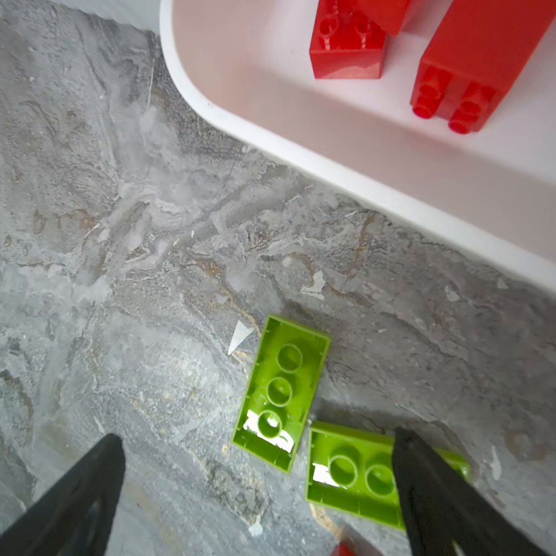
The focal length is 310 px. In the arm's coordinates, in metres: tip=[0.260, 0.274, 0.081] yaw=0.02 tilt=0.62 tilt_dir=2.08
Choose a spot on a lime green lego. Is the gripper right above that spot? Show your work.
Lime green lego: at (292, 352)
Where the gripper would land: (299, 398)
Gap right in the image ~ -0.003 m
Gap up in the image ~ 0.020 m
Image right, in the arm's axes = (cos(yaw), sin(yaw)) = (cos(0.02), sin(0.02)) = (1.000, 0.020)
Image up, in the arm's axes = (-sin(yaw), cos(yaw)) = (-0.020, 1.000)
Move = gap right * image right + gap up * image up = -0.003 * (1.000, 0.020) + 0.020 * (-0.020, 1.000) = (-0.003, 0.020) m
New position = tip + move = (0.260, 0.274) + (-0.003, 0.020) = (0.257, 0.294) m
Distance to move = sqrt((-0.003)**2 + 0.020**2) = 0.02022 m
Lined up (within 0.02 m)? 0.02022 >= 0.02, so no
